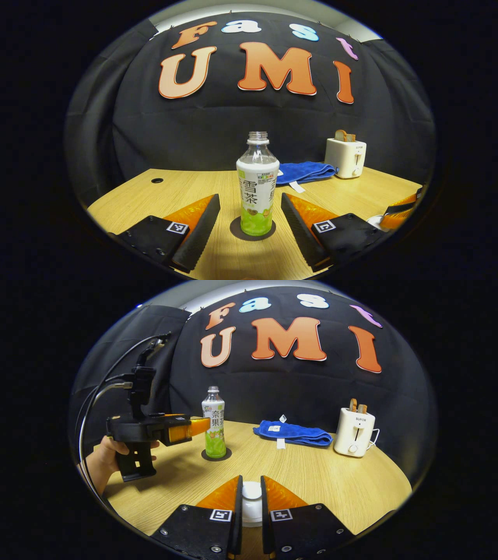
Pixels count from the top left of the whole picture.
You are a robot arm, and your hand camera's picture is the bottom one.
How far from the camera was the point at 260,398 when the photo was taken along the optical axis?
2.037ft

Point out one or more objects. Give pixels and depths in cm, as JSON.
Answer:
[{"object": "white toaster", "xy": [355, 431], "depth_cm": 27.2}, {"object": "coaster", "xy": [227, 455], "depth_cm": 35.1}, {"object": "white teacup lid", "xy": [251, 503], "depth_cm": 9.9}, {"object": "wooden table", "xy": [311, 474], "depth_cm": 24.7}, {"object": "folded blue towel", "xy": [292, 434], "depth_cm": 47.3}]

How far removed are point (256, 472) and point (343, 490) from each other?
21.0 cm

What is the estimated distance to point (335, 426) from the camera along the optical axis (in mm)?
486

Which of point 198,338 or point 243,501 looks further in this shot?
point 198,338

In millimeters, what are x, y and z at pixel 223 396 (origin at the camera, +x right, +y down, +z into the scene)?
(-159, -179, 709)

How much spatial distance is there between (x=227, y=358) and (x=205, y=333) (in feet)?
1.242

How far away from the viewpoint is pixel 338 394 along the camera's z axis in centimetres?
43.2

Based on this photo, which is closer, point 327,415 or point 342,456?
point 342,456

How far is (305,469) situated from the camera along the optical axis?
27.0cm

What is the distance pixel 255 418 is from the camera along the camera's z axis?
2.197 ft

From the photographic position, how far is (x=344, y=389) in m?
0.409

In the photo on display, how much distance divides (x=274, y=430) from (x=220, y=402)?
317mm

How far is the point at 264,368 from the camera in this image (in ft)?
1.819

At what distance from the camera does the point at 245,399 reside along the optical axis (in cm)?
65.4

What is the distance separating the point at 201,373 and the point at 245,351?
0.351 m

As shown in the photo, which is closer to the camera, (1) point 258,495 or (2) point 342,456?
(1) point 258,495

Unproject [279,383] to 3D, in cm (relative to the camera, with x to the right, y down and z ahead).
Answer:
(13.8, -21.4, 55.0)
